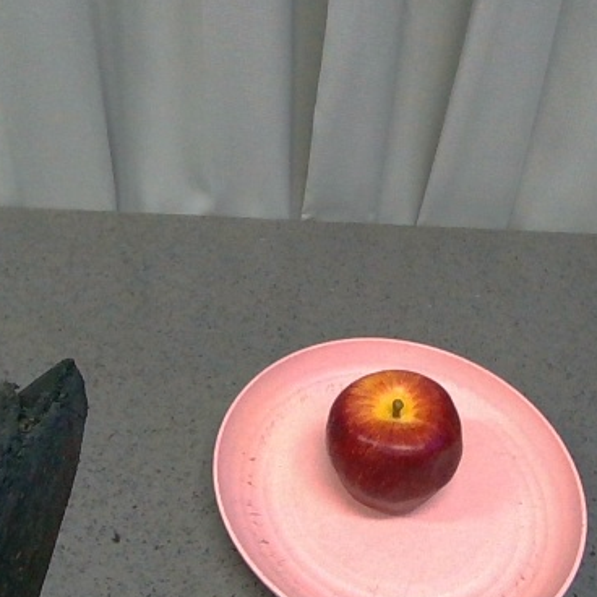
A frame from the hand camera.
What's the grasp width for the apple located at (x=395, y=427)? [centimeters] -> 7.8 cm.
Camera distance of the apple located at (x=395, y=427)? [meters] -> 0.364 m.
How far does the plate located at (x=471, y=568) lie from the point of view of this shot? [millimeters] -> 368 mm.
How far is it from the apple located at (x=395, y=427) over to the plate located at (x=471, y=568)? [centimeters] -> 9.3 cm.
